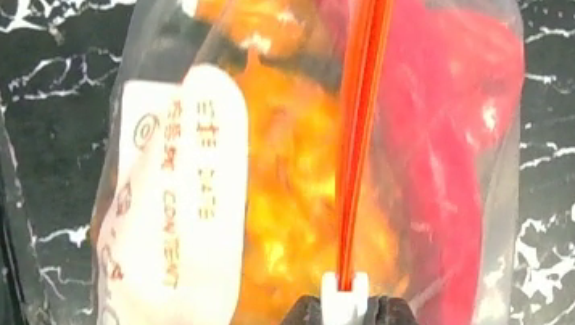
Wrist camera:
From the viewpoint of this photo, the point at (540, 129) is 0.431 meters away.
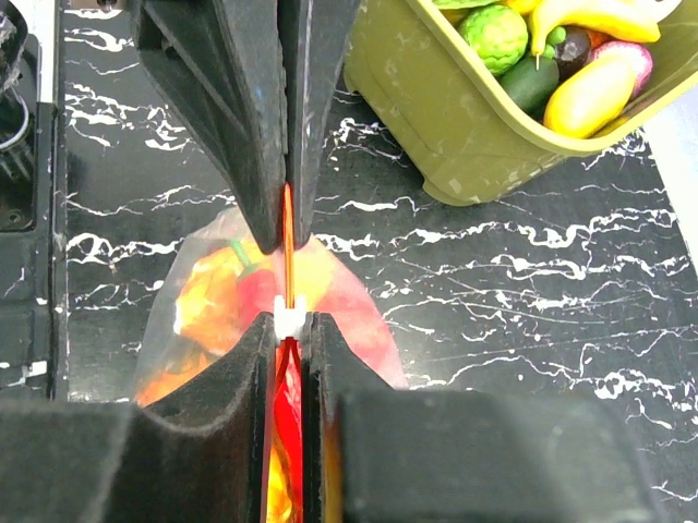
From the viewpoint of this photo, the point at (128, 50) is 0.458 meters away.
